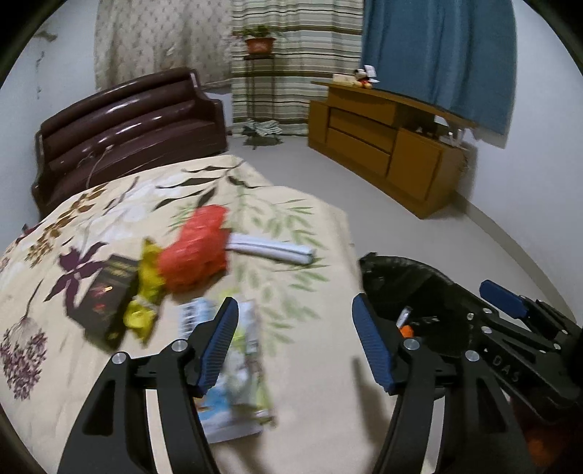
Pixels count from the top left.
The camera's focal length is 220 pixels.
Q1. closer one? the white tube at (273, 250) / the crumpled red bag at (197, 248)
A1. It's the crumpled red bag.

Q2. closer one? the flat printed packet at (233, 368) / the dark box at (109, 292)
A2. It's the flat printed packet.

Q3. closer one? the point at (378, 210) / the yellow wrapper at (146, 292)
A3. It's the yellow wrapper at (146, 292).

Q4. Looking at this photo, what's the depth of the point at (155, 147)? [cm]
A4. Maybe 141.7 cm.

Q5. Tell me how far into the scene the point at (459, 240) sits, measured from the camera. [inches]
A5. 44.8 in, roughly.

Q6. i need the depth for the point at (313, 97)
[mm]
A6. It's 1971 mm away.

